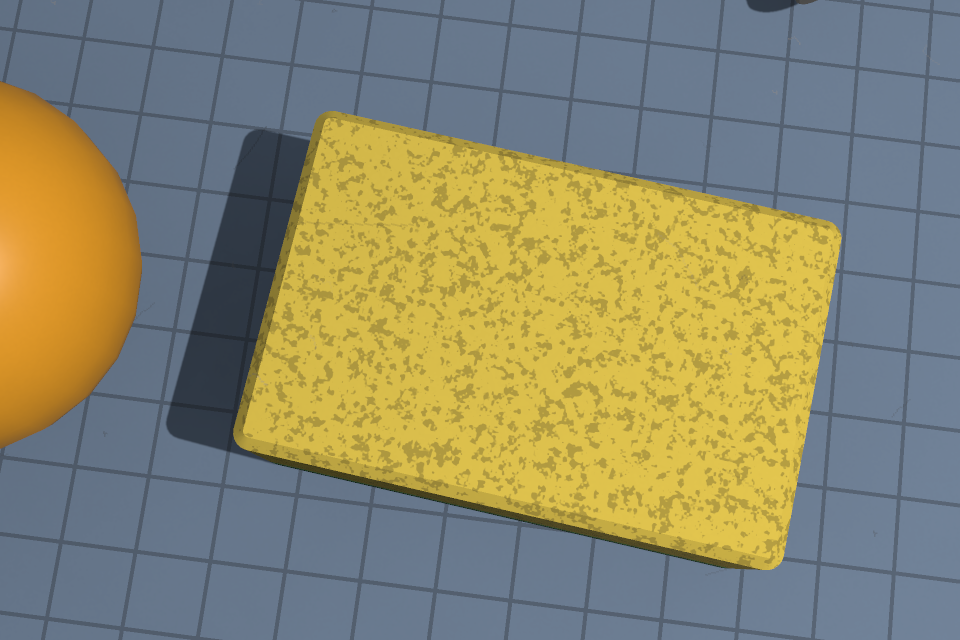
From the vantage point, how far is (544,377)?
21.6cm

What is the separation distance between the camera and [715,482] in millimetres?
213

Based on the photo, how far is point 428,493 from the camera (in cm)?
21.9

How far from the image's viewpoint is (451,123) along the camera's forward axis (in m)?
0.263

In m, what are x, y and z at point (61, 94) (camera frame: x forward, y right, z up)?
(0.264, -0.087, 0.047)

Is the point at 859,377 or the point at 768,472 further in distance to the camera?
the point at 859,377

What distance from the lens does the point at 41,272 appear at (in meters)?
0.202

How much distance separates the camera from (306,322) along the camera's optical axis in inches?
8.57

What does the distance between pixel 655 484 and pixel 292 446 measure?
6.1cm

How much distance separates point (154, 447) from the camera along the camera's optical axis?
250mm

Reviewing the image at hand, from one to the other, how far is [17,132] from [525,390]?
94 millimetres

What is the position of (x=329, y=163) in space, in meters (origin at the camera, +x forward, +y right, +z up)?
(0.223, -0.026, 0.027)

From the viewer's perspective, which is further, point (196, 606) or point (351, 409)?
point (196, 606)

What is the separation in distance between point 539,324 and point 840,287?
7.4 cm

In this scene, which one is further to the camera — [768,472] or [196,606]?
[196,606]

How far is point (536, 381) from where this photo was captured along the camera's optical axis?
21.6 centimetres

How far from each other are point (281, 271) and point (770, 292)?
84mm

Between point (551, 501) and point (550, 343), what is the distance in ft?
0.088

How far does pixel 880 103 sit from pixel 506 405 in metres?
0.110

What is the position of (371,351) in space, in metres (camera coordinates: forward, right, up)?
(0.217, -0.018, -0.005)

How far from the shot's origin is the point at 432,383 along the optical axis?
0.709 ft
